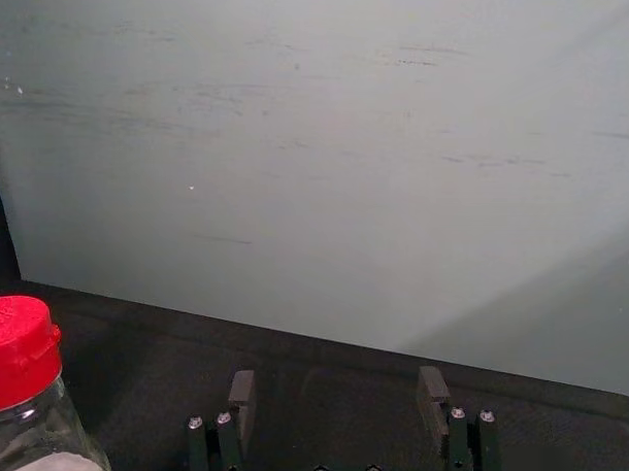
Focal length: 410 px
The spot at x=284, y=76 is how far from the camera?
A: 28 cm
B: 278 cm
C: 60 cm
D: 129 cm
C
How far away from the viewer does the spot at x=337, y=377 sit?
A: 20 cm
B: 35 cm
B
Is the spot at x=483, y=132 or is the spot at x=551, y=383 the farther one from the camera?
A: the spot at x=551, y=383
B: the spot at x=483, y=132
B
